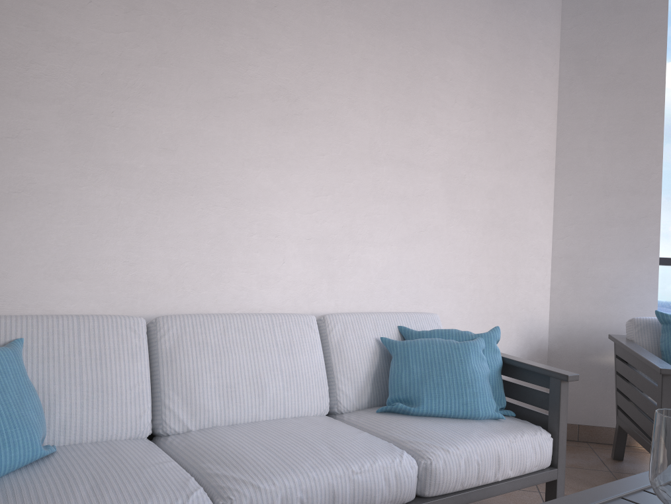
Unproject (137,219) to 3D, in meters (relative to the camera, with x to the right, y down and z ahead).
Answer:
(-0.71, -0.12, 2.11)

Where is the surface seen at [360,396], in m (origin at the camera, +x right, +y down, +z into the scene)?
(0.10, 0.56, 2.29)

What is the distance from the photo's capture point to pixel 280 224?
7.99 ft

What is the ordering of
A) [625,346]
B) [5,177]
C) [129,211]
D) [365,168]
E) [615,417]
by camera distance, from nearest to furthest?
[5,177] < [129,211] < [365,168] < [625,346] < [615,417]

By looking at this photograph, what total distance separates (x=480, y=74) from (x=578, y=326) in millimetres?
1556

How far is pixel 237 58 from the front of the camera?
2322 millimetres

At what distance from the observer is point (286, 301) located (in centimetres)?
246

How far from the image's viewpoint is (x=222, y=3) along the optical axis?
2283 millimetres

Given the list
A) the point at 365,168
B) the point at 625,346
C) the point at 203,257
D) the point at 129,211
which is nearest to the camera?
the point at 129,211

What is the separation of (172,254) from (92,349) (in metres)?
0.50

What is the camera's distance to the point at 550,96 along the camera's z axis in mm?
3452

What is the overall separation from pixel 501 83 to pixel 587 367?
170 cm

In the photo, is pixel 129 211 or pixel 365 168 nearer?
pixel 129 211

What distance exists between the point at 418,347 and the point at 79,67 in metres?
1.60

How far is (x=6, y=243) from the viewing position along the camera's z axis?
1875 millimetres

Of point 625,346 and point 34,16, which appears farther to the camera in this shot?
point 625,346

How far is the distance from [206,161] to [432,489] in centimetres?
141

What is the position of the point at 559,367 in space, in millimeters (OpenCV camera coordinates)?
(1315, 676, 3446)

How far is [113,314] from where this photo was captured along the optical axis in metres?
2.06

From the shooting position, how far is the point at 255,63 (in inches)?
93.1

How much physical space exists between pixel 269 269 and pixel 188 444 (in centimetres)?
84

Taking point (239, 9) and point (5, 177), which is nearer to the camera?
point (5, 177)

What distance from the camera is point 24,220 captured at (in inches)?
74.9
